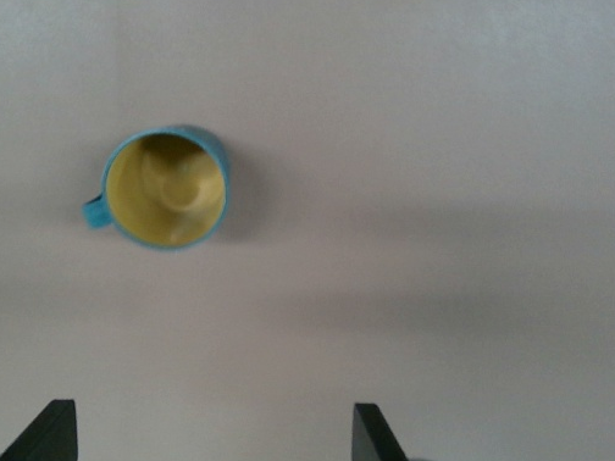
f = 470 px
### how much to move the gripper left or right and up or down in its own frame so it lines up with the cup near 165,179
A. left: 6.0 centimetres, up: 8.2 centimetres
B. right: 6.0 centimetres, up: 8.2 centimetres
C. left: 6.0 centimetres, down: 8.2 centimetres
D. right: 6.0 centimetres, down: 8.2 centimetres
A

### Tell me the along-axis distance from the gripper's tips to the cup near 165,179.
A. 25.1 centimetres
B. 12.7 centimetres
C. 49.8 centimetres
A

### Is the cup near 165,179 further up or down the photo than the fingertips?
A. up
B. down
A

